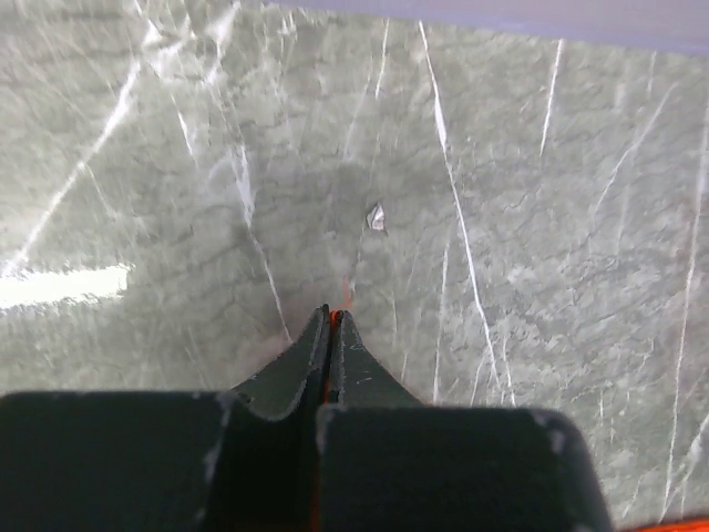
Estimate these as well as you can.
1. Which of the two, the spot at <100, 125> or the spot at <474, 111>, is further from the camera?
the spot at <474, 111>
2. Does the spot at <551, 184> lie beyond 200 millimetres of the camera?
yep
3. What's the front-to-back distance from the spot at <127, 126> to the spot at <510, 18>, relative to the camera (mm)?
65 millimetres
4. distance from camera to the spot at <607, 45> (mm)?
253 millimetres
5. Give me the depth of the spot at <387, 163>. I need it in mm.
198 millimetres
